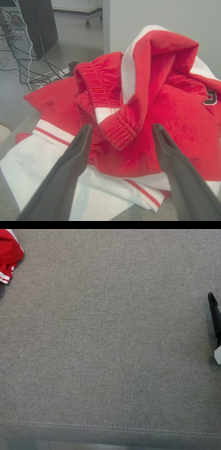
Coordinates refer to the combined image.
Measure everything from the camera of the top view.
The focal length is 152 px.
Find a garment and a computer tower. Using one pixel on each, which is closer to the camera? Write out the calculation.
Garment: pixel (161, 101), depth ≈ 13.9 cm
Computer tower: pixel (22, 25), depth ≈ 96.9 cm
Depths: 13.9 < 96.9
Closer to the camera: garment
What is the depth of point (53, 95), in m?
0.218
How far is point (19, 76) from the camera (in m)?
1.068
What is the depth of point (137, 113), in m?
0.104
